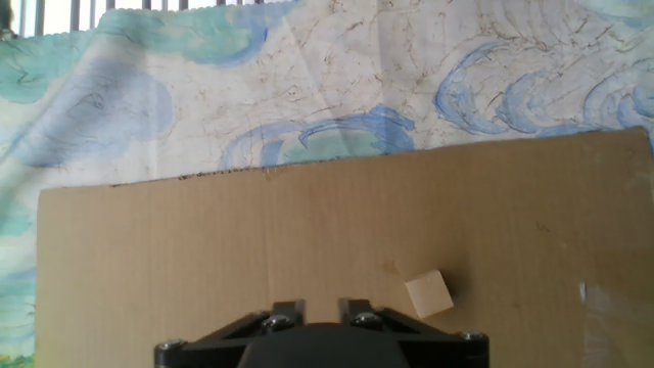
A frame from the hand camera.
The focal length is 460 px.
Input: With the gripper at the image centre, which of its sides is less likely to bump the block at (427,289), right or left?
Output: left
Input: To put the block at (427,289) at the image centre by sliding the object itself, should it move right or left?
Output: left
